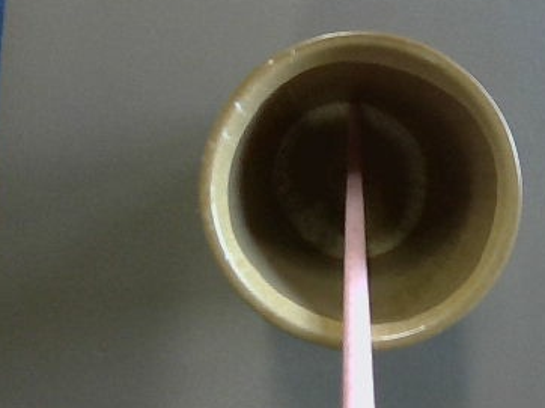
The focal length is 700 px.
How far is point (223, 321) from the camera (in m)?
0.305
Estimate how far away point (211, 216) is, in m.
0.179
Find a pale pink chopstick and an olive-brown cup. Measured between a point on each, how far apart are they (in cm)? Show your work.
Pale pink chopstick: pixel (356, 324), depth ≈ 17.4 cm
Olive-brown cup: pixel (231, 234), depth ≈ 18.2 cm
Offset across the image ≈ 3.9 cm
Depth offset = 18.2 − 17.4 = 0.8 cm
Total distance = √(offset across the image² + depth offset²) = √(3.9² + 0.8²) = 4.0 cm
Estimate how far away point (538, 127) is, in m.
0.313
